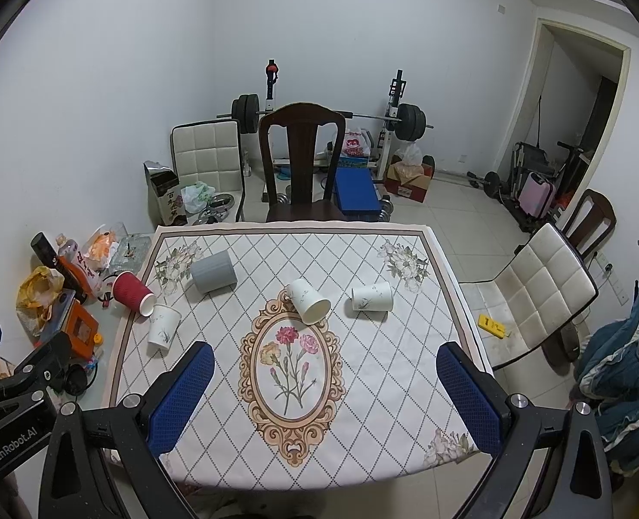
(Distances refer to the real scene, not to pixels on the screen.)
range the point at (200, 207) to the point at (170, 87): 0.74 m
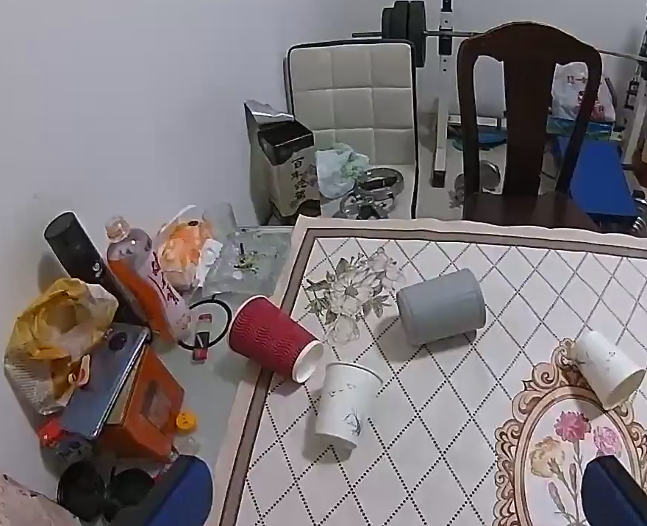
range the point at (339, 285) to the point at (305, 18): 1.25 m
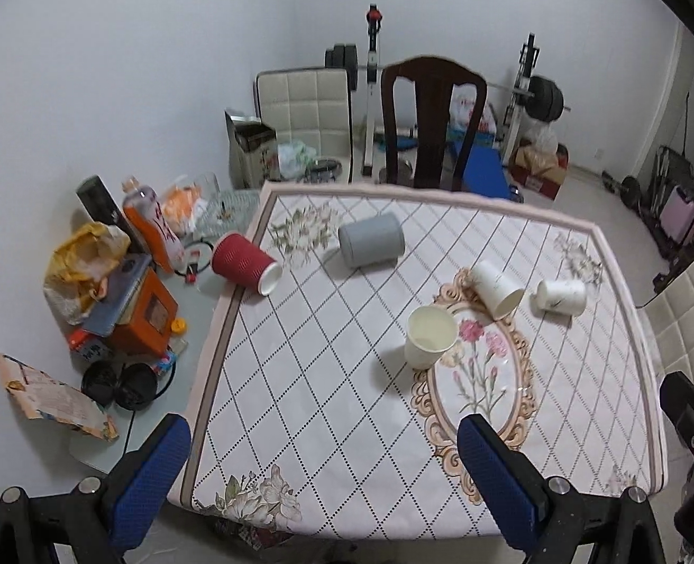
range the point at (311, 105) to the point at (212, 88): 0.50 m
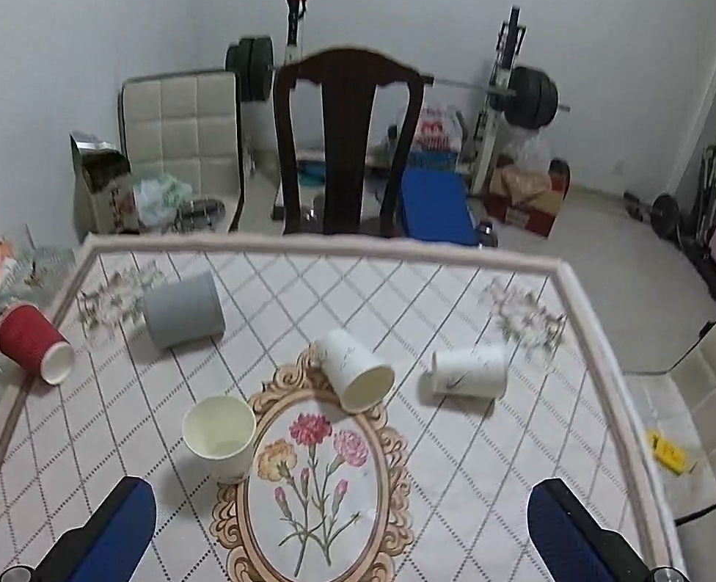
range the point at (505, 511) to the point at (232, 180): 1.31 m
